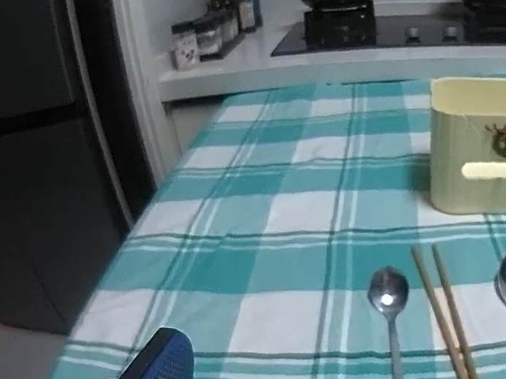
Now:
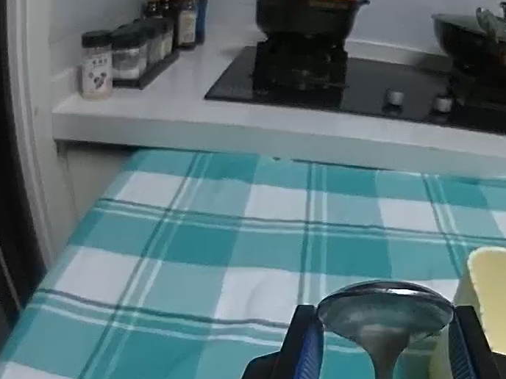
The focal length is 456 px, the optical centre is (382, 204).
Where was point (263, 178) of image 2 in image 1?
[320, 96]
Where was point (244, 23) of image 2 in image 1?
[292, 4]
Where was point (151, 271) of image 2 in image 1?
[248, 150]
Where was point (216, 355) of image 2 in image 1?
[293, 176]
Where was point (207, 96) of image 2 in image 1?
[272, 54]
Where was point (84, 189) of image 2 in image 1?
[185, 131]
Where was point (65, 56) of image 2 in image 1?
[160, 43]
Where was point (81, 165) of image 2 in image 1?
[182, 117]
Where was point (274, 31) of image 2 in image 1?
[315, 2]
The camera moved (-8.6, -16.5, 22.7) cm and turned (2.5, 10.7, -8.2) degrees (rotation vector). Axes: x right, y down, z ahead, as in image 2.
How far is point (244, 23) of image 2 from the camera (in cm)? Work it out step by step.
In image 1: (292, 4)
Lens distortion: too large to triangulate
Depth by eye ≈ 110.0 cm
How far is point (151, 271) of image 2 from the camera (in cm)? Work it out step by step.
In image 1: (248, 150)
Lens distortion: too large to triangulate
Depth by eye ≈ 42.1 cm
